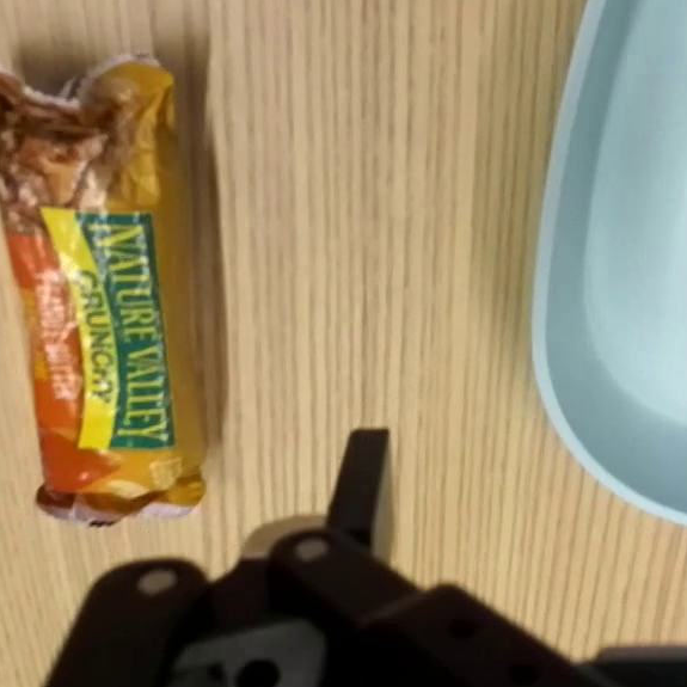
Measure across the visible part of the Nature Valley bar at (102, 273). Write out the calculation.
Physical size: about 11.4 cm
Endpoints: (72, 80), (141, 511)
Size in the image = sqrt((141 - 72)^2 + (511 - 80)^2) = 436 px
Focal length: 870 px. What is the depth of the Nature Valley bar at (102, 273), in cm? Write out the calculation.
Depth = focal length * physical size / size in the image = 870 * 11.4 / 436 = 22.7 cm
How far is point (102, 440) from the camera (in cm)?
22.7
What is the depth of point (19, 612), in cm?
29.2
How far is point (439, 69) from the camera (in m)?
0.21
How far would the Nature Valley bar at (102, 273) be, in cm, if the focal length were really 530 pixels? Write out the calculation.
Depth = focal length * physical size / size in the image = 530 * 11.4 / 436 = 13.9 cm
